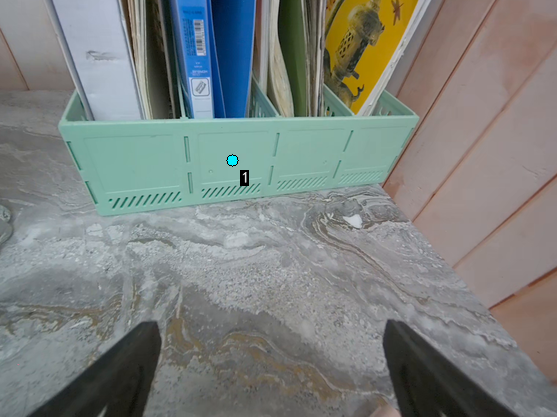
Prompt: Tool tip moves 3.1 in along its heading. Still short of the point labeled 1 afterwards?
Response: yes

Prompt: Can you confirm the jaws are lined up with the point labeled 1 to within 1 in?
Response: no

